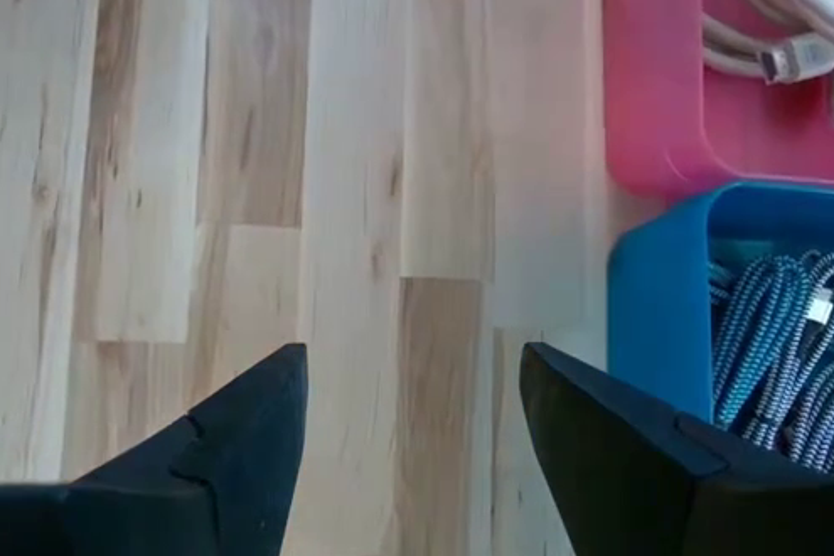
How much should the hand move up or down, in its own frame, to line up with the shallow pink plastic bin located at 700,125? Give it in mm.
Answer:
35 up
fingertips—the blue bin located at 743,218 distance? Give it in mm. Just the number.
Answer:
197
How far to the side of the end effector does the shallow pink plastic bin located at 700,125 lie? Give it in mm.
Answer:
110 to the right
By how much should the gripper move forward to bring its tips level with the shallow pink plastic bin located at 700,125? Give it in mm. Just the number.
Answer:
111
